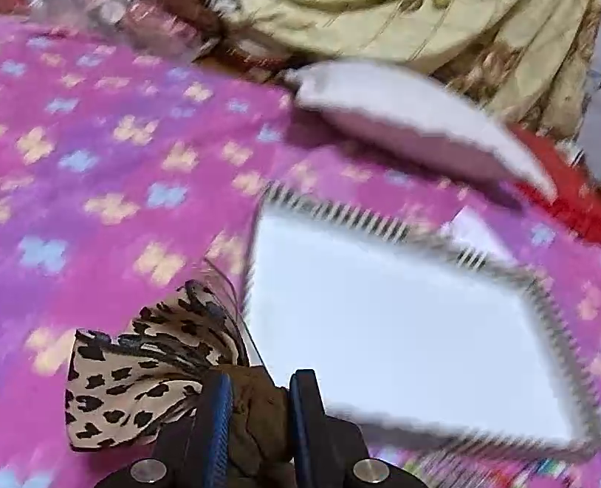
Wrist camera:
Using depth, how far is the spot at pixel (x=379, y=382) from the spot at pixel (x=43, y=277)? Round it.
About 26 cm.
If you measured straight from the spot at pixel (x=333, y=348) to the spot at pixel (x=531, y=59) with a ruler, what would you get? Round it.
About 99 cm.
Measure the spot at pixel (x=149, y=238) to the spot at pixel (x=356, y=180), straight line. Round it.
About 30 cm.
